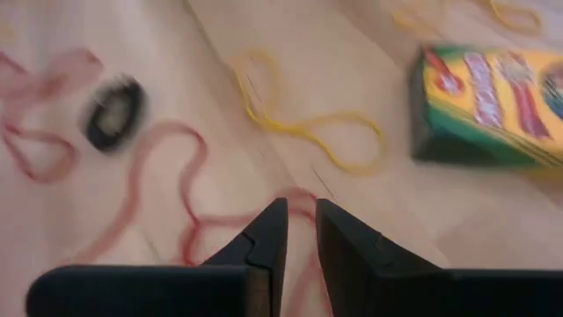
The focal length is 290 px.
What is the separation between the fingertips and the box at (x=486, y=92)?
12.7 cm

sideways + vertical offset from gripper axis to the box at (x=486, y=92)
right by 10.4 cm, then up by 3.6 cm

